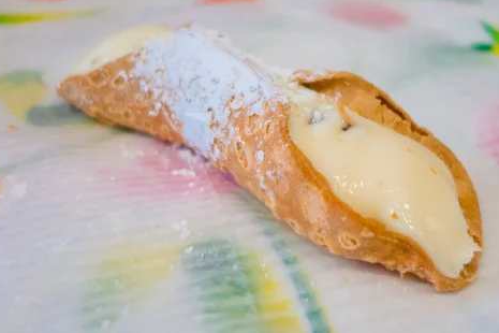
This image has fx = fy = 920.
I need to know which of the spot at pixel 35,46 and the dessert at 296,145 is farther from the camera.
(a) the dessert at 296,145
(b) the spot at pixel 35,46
(b) the spot at pixel 35,46
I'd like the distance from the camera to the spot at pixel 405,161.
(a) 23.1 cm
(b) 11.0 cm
(a) 23.1 cm
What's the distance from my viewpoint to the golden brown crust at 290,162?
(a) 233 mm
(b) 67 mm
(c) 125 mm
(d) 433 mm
(a) 233 mm
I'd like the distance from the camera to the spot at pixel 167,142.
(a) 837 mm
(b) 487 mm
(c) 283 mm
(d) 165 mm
(c) 283 mm
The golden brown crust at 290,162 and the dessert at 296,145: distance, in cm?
0.5 cm
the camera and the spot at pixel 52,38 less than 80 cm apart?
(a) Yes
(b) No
(a) Yes
